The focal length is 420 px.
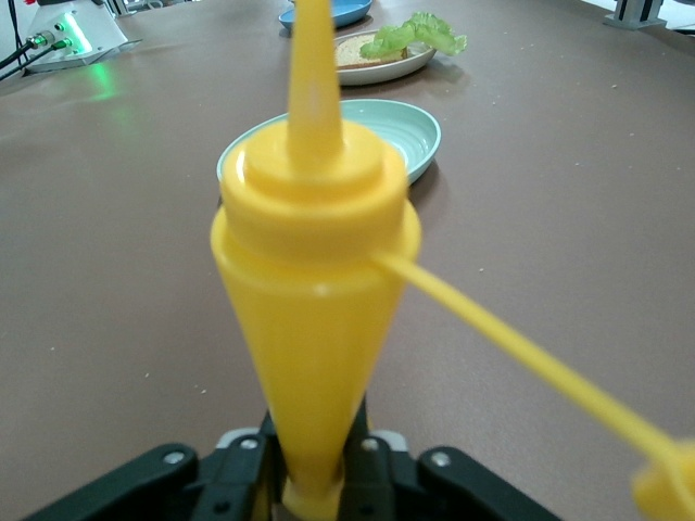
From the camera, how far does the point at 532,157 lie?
354 mm

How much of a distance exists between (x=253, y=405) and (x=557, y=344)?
15.8 cm

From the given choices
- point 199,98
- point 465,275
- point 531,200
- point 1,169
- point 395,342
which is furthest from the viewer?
point 199,98

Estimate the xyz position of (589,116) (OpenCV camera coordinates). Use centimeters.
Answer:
(22.6, -13.8, 39.4)

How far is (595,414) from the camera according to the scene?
0.586 feet

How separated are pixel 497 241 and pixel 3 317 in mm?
352

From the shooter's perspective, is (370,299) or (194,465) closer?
(370,299)

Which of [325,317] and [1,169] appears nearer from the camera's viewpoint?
[325,317]

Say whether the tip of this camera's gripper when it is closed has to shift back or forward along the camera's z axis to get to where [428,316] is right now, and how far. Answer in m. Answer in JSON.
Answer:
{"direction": "forward", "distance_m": 0.077}

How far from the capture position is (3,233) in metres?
0.394

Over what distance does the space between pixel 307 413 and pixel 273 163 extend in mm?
61

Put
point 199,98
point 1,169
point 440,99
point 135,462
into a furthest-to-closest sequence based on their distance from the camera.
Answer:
point 199,98, point 1,169, point 440,99, point 135,462

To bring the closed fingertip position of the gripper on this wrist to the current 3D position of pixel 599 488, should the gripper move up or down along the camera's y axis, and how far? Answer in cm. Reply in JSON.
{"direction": "down", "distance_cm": 2.8}

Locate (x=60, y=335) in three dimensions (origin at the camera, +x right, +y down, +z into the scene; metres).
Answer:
(-0.192, 0.049, 0.276)

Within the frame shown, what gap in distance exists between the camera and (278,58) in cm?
73.1

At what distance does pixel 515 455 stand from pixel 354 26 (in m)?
0.856

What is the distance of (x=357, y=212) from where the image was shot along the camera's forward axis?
0.227ft

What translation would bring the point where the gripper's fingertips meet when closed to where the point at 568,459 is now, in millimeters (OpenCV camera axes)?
(100, 21, 7)

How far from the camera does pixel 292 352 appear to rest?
0.083 meters

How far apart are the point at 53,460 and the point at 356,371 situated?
0.202 meters

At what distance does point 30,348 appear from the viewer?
0.887 feet

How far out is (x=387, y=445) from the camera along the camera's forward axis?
0.119 metres

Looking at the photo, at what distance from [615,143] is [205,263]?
1.143ft

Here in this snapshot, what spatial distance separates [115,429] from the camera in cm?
21.5

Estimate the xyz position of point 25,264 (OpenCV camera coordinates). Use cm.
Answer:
(-27.2, 0.2, 34.9)

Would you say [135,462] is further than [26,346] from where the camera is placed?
No

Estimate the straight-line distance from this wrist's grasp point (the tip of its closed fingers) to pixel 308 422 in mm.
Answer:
62
